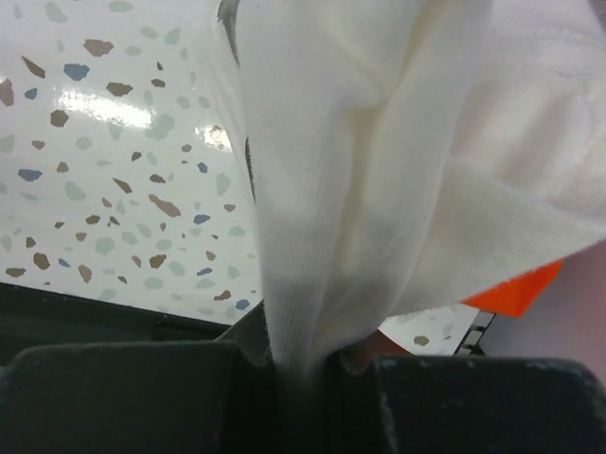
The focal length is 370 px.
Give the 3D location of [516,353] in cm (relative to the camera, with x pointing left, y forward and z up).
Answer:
(-1.8, 3.3, -1.1)

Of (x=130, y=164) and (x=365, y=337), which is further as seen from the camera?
(x=130, y=164)

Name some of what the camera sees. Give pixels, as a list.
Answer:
- cream-white t-shirt (379,161)

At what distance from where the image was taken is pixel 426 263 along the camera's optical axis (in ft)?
0.421

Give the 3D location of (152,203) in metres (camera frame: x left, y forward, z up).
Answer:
(0.142, 0.334, 0.026)

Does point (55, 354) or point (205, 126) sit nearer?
point (55, 354)

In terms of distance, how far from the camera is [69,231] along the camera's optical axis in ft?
1.124

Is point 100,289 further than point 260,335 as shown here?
Yes

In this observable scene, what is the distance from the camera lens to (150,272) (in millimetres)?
367

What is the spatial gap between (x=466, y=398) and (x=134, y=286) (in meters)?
0.394

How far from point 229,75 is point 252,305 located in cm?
22.6

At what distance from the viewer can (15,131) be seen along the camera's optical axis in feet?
0.983

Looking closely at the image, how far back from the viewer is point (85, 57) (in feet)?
0.910

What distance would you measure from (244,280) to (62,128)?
20.5cm

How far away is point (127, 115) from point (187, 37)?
7.9cm

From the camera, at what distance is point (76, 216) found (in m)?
0.336

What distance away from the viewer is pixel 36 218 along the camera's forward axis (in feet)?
1.099

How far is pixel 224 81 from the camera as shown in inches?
11.14
